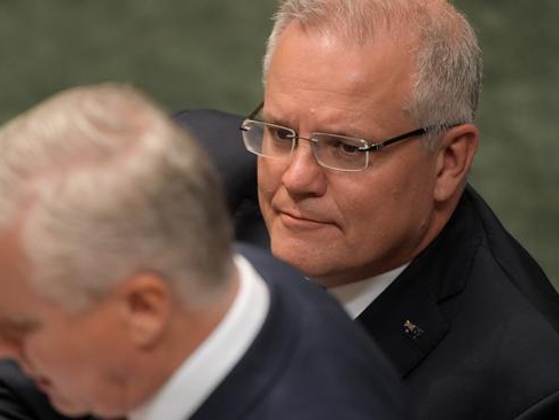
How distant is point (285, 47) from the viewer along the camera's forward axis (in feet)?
14.8

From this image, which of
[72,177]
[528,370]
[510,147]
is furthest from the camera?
[510,147]

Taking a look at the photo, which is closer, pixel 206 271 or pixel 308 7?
pixel 206 271

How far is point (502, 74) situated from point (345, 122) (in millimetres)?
4876

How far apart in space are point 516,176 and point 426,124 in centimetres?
415

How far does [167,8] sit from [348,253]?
5.15 metres

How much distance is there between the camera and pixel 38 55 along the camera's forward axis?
9.17 metres

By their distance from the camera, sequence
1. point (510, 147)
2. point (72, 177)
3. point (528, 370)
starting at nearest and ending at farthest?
point (72, 177), point (528, 370), point (510, 147)

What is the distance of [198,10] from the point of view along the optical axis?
958 centimetres

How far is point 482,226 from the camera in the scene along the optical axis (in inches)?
187

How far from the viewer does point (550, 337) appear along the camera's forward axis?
425 cm

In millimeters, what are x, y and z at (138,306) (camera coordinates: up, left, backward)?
(-107, 156, -2846)

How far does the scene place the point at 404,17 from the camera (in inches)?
173

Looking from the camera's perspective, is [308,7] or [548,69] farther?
[548,69]

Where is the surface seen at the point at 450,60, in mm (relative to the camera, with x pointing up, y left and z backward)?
(255, -292, -4406)

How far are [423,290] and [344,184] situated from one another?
0.25m

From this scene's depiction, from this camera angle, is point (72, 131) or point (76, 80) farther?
point (76, 80)

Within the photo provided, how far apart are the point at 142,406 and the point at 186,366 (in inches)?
4.4

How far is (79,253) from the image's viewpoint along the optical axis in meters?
2.76

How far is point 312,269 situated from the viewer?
451 centimetres

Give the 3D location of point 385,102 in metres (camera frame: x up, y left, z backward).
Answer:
(0.18, -0.18, -4.36)

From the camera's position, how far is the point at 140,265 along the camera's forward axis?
2.79 m

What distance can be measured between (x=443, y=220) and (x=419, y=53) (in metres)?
0.41
